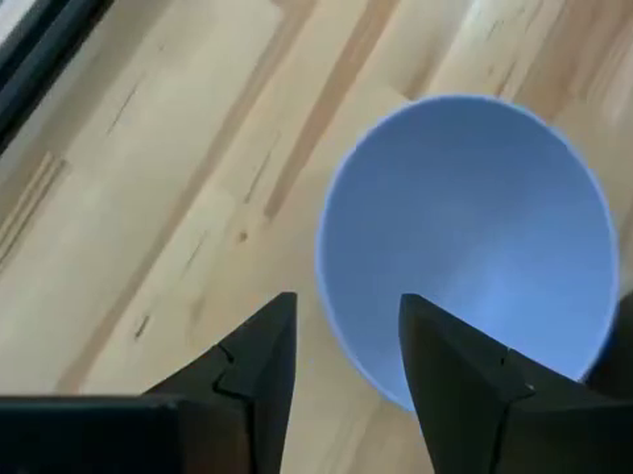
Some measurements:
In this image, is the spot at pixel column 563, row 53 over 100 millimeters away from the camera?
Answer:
Yep.
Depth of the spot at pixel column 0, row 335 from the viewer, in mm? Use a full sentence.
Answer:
Seen from the camera, the spot at pixel column 0, row 335 lies at a depth of 208 millimeters.
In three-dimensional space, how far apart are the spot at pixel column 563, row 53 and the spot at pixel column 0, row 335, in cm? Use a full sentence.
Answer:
As the crow flies, the spot at pixel column 563, row 53 to the spot at pixel column 0, row 335 is 38.8 centimeters.
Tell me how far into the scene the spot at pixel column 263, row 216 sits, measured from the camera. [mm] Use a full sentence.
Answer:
The spot at pixel column 263, row 216 sits 243 millimeters from the camera.
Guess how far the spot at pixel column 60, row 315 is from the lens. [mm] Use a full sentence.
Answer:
Measured from the camera, the spot at pixel column 60, row 315 is 215 millimeters away.
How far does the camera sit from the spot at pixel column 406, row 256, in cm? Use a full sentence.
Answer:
Seen from the camera, the spot at pixel column 406, row 256 lies at a depth of 24.3 centimeters.
